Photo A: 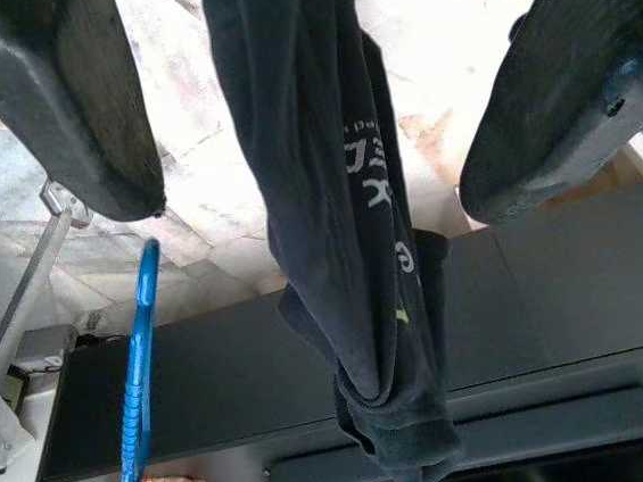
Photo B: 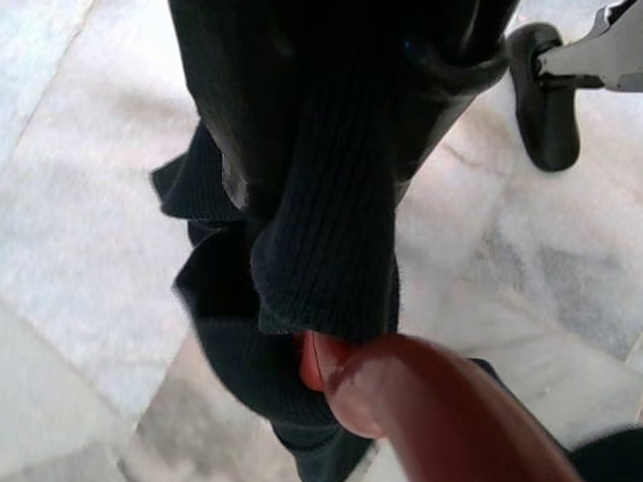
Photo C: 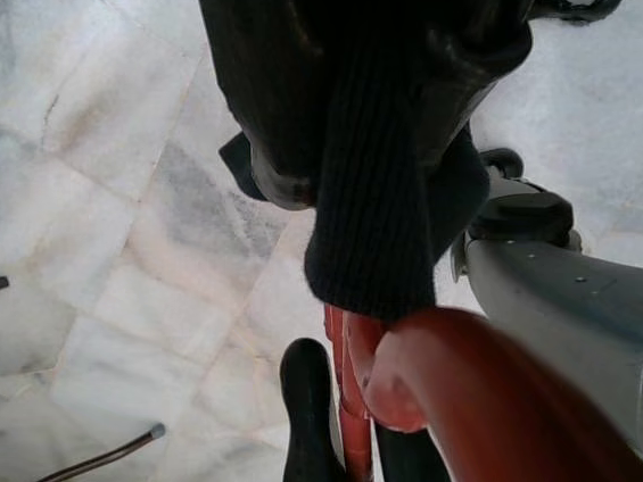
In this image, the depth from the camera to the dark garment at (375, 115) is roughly 5.8 cm.
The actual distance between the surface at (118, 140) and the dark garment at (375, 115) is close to 78.0 cm.
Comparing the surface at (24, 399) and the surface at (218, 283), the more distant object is the surface at (24, 399).
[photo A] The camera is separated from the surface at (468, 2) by 82.1 cm.
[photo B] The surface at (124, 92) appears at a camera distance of 58.3 cm.
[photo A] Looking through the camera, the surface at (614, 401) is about 84.0 cm away.
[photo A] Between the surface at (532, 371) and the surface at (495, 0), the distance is 66.0 cm.
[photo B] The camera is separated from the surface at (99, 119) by 58.3 cm.
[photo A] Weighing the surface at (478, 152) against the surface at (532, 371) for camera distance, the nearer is the surface at (478, 152).
